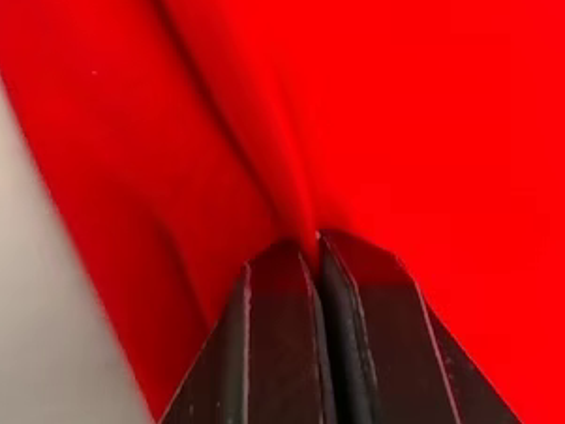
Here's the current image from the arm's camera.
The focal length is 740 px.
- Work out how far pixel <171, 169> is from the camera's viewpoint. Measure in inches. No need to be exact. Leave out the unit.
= 4
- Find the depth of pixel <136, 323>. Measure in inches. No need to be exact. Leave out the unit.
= 4
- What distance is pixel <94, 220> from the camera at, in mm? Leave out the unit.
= 97
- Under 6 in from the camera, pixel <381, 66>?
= yes
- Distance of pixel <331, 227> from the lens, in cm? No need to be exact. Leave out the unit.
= 10
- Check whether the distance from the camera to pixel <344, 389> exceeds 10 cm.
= no
